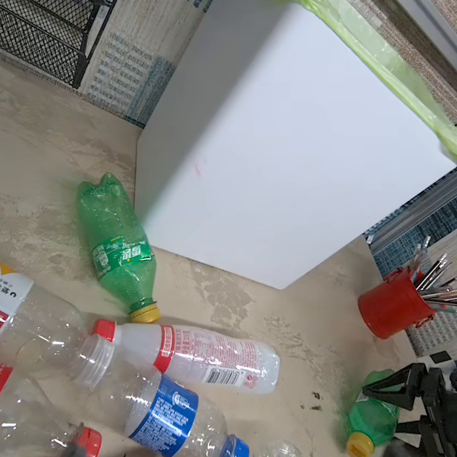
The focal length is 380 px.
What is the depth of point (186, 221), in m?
0.455
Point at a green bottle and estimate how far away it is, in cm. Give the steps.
Pixel: (122, 253)
Edge pixels: (93, 262), (147, 241)
Size in the image = √((147 - 93)² + (262 - 241)²) = 58 px
Real size ≈ 5.8 cm
Distance = focal length × real size / size in the image = 380 × 5.8 / 58 = 38.0 cm
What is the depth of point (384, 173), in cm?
42.8
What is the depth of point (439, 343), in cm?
81.9
